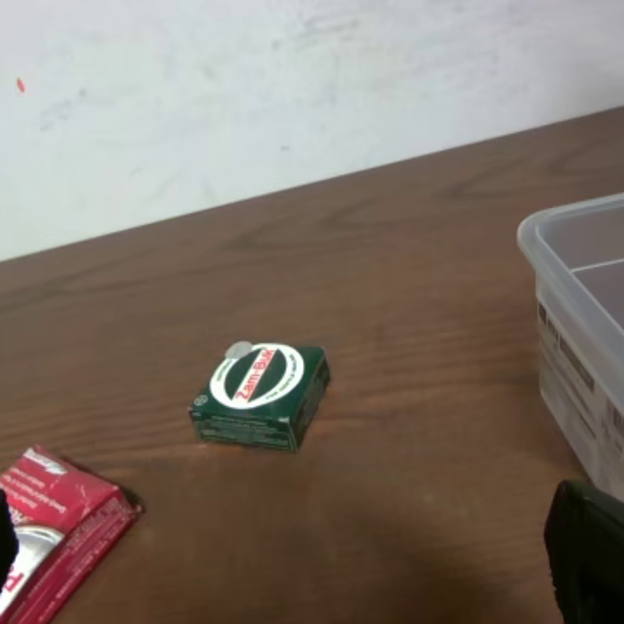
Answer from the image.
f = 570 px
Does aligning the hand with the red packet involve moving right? No.
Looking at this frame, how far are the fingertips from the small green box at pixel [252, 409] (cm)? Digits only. 21.4
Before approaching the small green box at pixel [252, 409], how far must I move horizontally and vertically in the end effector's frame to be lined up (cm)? left: 0.7 and down: 11.1
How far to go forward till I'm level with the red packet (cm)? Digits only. 12.9
